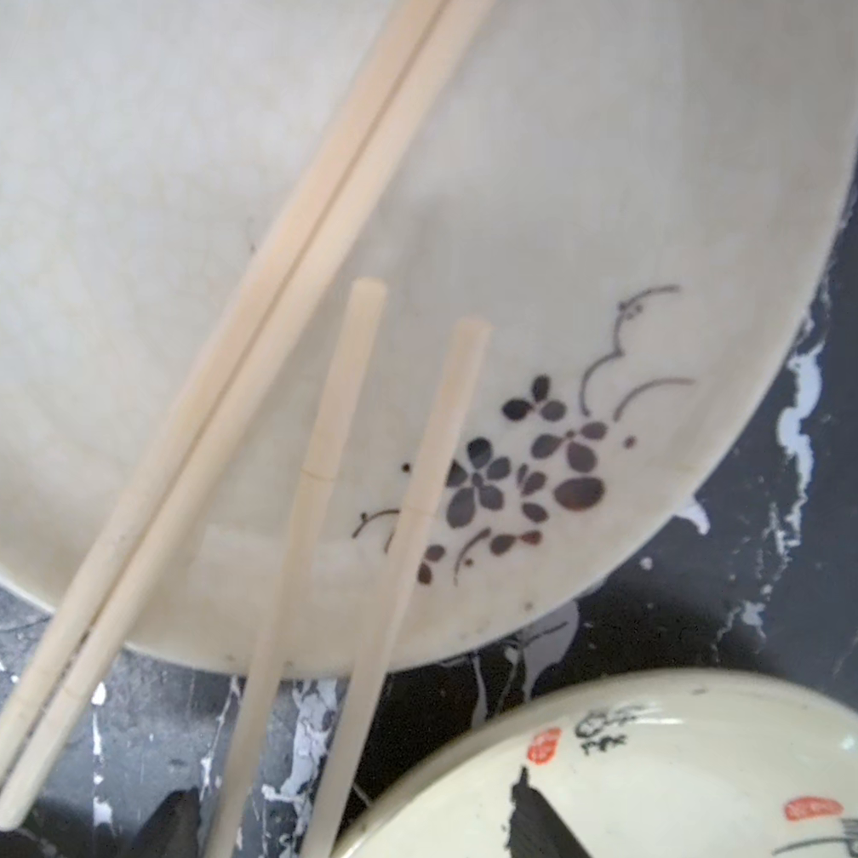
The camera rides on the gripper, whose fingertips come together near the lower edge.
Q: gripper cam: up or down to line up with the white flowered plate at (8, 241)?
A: Up.
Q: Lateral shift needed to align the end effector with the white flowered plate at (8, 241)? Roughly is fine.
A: Left: 0.06 metres.
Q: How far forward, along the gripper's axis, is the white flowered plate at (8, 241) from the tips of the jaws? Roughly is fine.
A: 0.03 metres.
